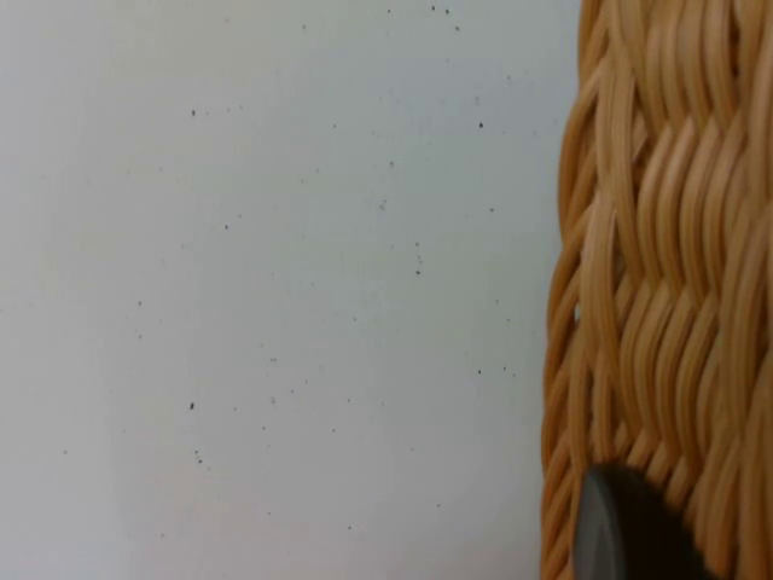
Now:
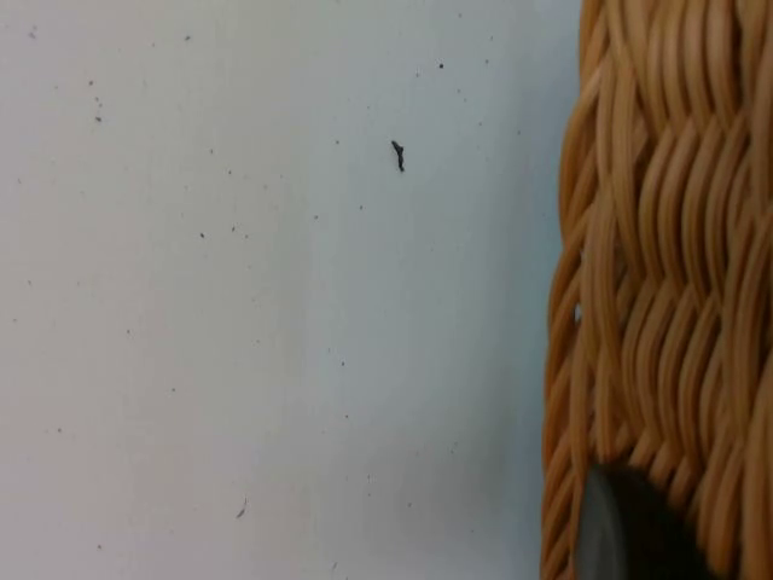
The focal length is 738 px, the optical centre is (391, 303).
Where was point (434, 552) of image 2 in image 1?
out of view
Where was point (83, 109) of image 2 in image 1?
[413, 263]
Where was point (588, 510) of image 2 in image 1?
on the gripper
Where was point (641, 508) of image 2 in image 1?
on the gripper
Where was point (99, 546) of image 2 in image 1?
out of view
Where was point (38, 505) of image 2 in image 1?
out of view
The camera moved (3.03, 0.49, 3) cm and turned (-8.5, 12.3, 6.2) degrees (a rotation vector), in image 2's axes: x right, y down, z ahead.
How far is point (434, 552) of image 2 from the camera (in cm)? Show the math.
In image 1: out of view, so can't triangulate
Depth ~ 27.8 cm
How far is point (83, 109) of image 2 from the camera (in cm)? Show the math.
In image 1: (413, 263)
Lens distortion: small
With the camera's turn undone = (413, 263) rotated by (8.5, -12.3, -6.2) degrees = (241, 156)
Parallax in x = 241 - 83 = 158 px
Pixels from centre = 241 - 391 = -150 px
Depth = (focal length * move right - pixels from centre * move ahead) / parallax = (738 * 3.03 - (-150) * 3) / 158 = (2236.14 - (-450)) / 158 = 2686.14 / 158 = 17.0 cm
